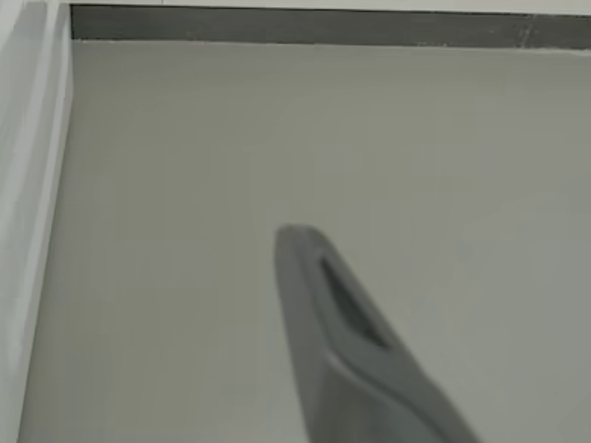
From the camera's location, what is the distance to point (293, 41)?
86.9 centimetres

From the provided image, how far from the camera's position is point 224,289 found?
23.57 inches

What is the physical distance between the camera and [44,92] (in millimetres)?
538

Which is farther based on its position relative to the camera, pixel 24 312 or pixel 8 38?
pixel 24 312

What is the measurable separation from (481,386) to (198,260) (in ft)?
0.744

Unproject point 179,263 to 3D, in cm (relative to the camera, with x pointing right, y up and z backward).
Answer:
(-9.5, -3.4, -61.1)

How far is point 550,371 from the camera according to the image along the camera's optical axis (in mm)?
592

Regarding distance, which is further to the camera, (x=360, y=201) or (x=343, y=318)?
(x=360, y=201)

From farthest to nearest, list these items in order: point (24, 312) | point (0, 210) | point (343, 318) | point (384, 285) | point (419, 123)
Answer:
1. point (419, 123)
2. point (384, 285)
3. point (24, 312)
4. point (0, 210)
5. point (343, 318)

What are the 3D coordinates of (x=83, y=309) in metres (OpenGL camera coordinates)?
(-0.162, -0.068, -0.560)

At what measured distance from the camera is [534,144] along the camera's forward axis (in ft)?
2.595

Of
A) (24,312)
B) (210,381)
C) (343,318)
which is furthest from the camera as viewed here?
(210,381)

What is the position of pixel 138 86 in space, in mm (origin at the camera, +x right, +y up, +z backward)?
(-165, 144, -775)

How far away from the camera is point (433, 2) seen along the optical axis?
845 mm

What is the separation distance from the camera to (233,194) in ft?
2.221

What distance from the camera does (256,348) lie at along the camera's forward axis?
562 mm

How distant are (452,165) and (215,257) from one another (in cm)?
25.7

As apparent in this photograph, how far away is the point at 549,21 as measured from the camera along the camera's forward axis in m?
0.893

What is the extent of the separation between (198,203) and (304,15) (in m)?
0.293

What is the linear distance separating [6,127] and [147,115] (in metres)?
0.361

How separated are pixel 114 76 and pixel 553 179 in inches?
17.38

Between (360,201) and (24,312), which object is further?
(360,201)

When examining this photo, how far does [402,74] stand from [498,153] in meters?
0.144
